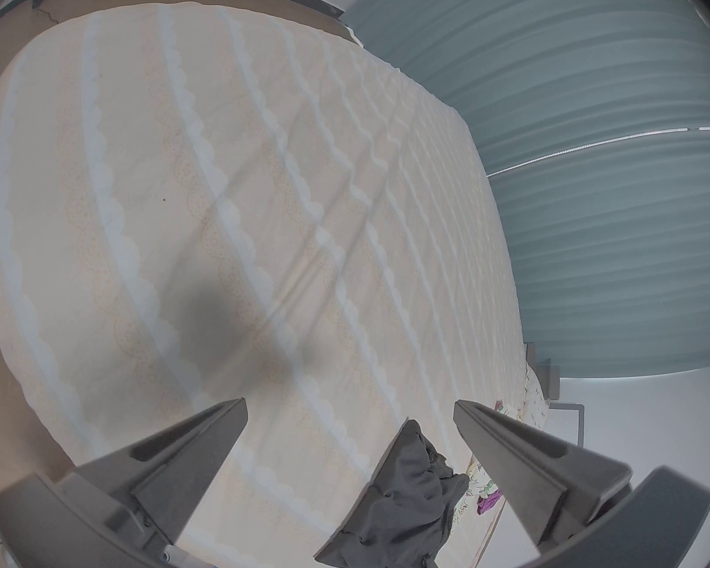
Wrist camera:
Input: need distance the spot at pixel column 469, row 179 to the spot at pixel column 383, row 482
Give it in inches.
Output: 32.5 inches
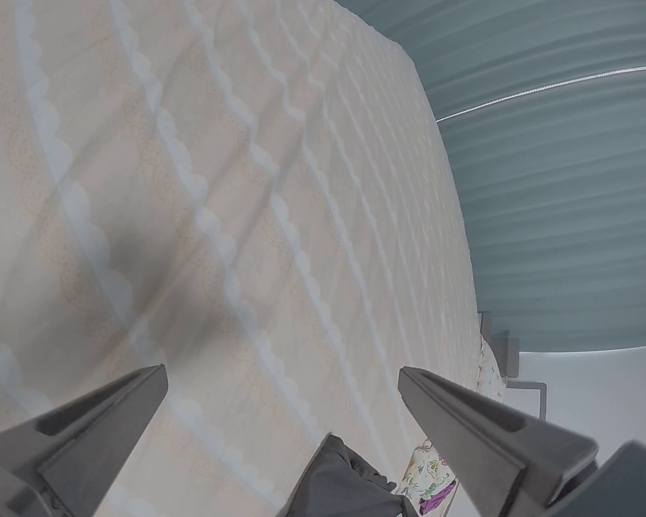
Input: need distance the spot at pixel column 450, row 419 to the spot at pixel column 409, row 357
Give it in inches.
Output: 16.5 inches
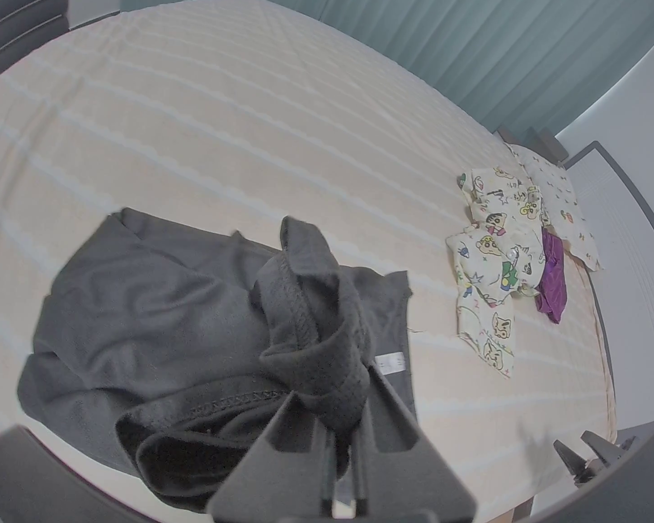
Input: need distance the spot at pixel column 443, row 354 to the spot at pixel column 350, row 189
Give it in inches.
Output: 9.7 inches
